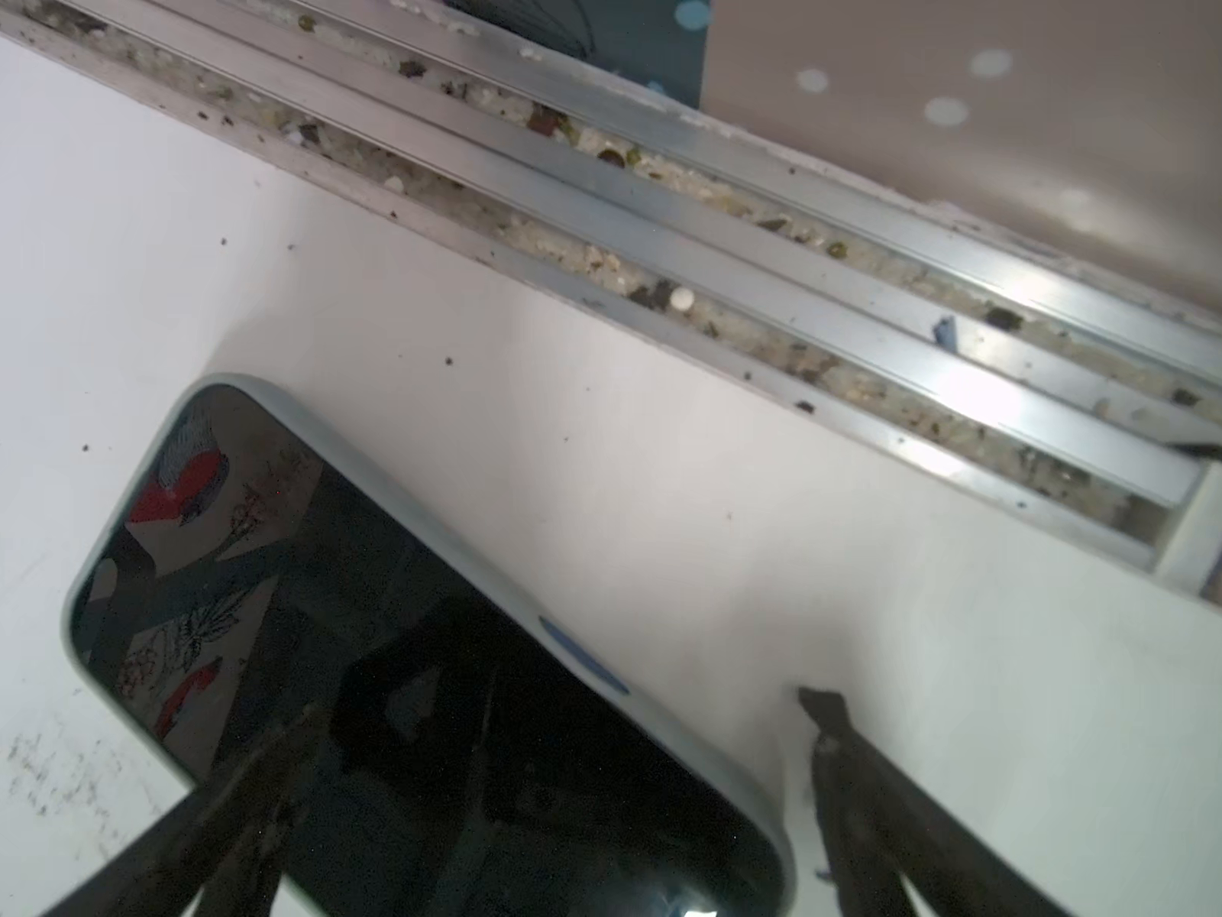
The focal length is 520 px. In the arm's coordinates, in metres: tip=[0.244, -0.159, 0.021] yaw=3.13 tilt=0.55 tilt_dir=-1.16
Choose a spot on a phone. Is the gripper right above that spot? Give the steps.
Phone: pixel (515, 788)
Spot straight below the gripper: (553, 738)
Error right in the image: about -0.007 m
Error up in the image: about -0.010 m
Image right, in the arm's axes = (cos(yaw), sin(yaw)) = (cos(3.13), sin(3.13)) = (-1.000, 0.012)
Image up, in the arm's axes = (-sin(yaw), cos(yaw)) = (-0.012, -1.000)
Move = error right * image right + error up * image up = -0.007 * (-1.000, 0.012) + (-0.010) * (-0.012, -1.000) = (0.007, 0.010) m
Goal = tip + move = (0.244, -0.159) + (0.007, 0.010) = (0.251, -0.149) m
Distance to move = sqrt(0.007^2 + 0.010^2) = 0.012 m
Lined up (within 0.02 m)? 0.012 < 0.02, so yes
